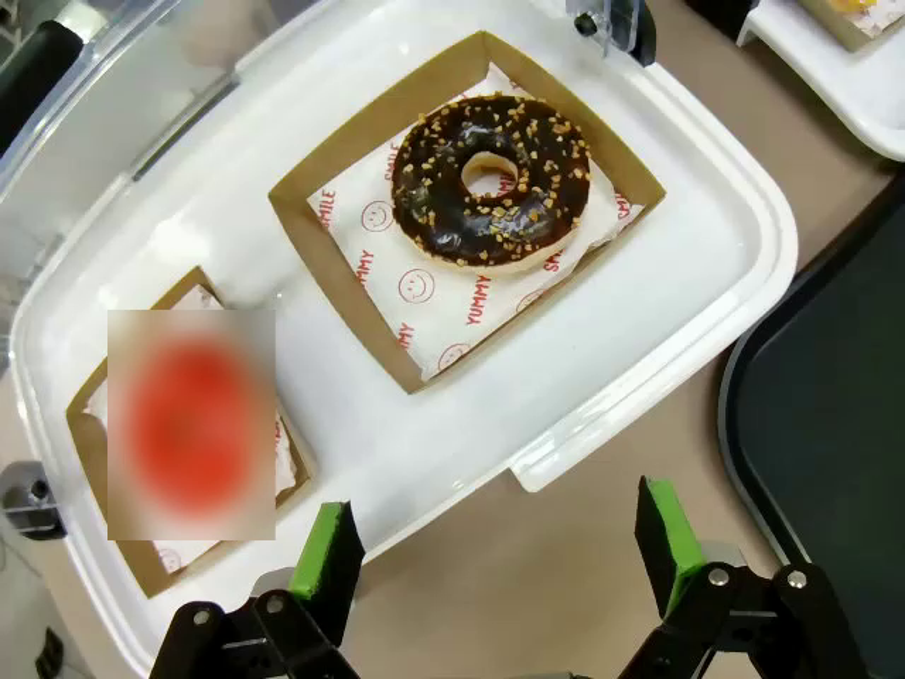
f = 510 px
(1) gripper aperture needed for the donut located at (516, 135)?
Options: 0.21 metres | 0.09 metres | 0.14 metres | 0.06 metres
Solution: 0.09 metres
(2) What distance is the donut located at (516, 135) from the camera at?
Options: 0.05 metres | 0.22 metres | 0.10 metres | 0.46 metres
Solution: 0.22 metres
